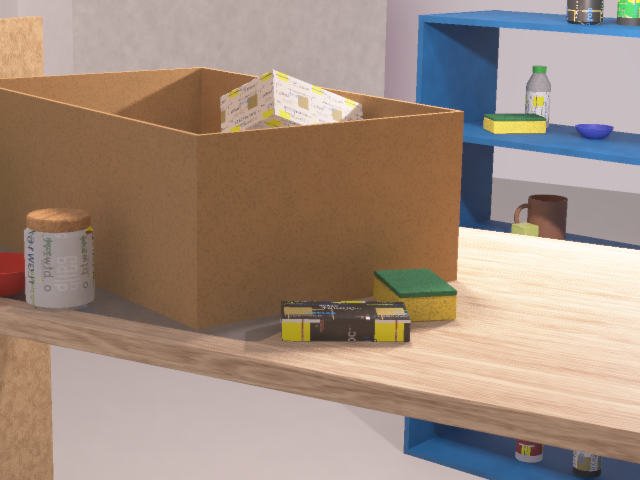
<question>What's the depth to the point at x=63, y=147 (meters)? Round it.</question>
<answer>1.8 meters</answer>
<question>Camera-to-sponge at pixel x=417, y=293 range (meters)? Round it.</question>
<answer>1.6 meters</answer>
<question>Along the camera's optical axis, how much farther is the point at x=155, y=17 than the point at x=404, y=454 (meters)? Round it.</question>
<answer>2.8 meters</answer>
